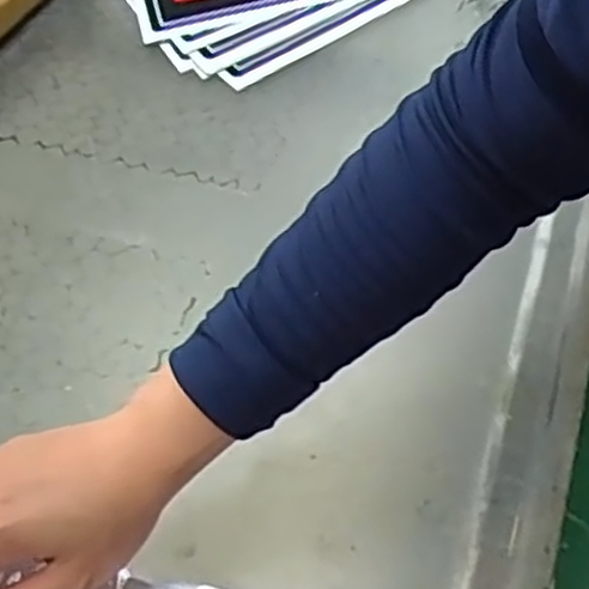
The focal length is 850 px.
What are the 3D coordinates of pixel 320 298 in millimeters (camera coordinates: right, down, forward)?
(13, 2, 414)

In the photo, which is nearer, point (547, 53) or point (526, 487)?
point (547, 53)

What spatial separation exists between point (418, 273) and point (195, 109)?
1.271 ft

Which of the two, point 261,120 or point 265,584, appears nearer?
point 265,584

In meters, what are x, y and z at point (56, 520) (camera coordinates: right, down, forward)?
(-0.109, 0.104, 0.418)

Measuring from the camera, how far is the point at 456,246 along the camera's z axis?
0.414 meters

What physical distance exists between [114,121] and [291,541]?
0.403m

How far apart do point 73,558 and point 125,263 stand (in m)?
0.265

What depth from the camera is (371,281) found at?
0.416m

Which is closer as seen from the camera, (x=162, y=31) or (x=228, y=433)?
(x=228, y=433)

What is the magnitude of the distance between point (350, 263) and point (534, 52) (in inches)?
5.20

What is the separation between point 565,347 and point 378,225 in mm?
221

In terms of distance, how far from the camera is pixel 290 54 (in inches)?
30.53

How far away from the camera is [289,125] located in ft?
2.354

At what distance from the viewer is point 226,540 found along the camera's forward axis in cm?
51.1

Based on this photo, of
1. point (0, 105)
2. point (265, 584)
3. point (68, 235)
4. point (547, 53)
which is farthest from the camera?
point (0, 105)

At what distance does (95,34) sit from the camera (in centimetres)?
83.1

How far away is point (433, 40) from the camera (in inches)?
30.00

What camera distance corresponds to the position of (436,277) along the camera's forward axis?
0.422 metres

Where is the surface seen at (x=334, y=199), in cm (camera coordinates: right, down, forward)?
(2.0, -4.8, 42.3)

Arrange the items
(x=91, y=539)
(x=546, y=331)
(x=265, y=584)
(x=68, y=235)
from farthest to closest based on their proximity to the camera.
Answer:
(x=68, y=235), (x=546, y=331), (x=265, y=584), (x=91, y=539)

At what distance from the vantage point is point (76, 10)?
84.9 cm

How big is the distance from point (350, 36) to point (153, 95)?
0.631 ft
